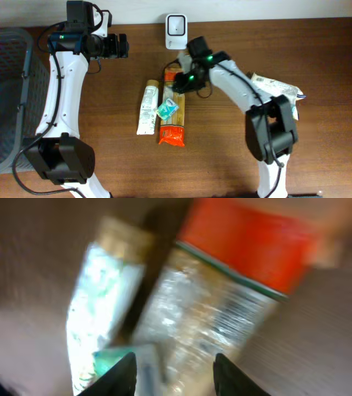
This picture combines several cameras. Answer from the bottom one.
Relative to my gripper, is the pasta packet near (220, 308) on the left or the right? right
what depth is the pasta packet near (220, 308) at
[cm] 12.7 centimeters
Self-check: in my camera frame, up or down to aim at the pasta packet near (220, 308)? up
